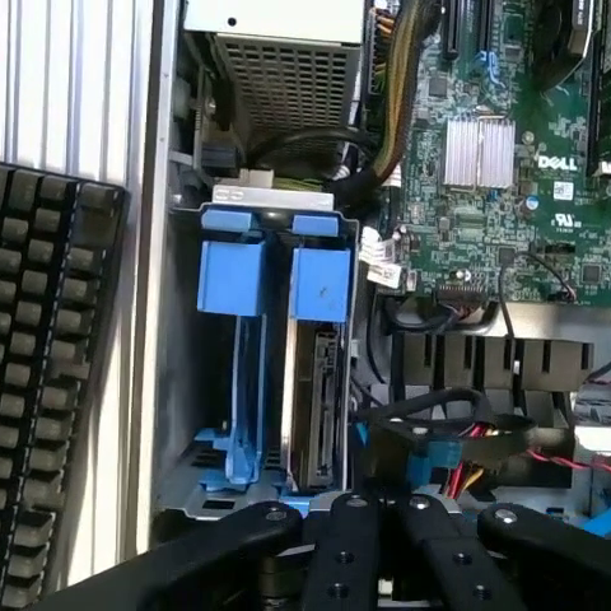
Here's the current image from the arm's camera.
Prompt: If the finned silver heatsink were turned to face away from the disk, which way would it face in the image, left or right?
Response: right

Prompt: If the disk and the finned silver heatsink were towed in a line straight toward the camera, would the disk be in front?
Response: yes

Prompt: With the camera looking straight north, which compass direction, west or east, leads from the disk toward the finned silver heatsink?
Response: east

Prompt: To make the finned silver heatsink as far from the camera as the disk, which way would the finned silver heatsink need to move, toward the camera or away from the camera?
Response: toward the camera

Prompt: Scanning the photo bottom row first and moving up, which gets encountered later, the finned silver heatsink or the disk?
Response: the finned silver heatsink

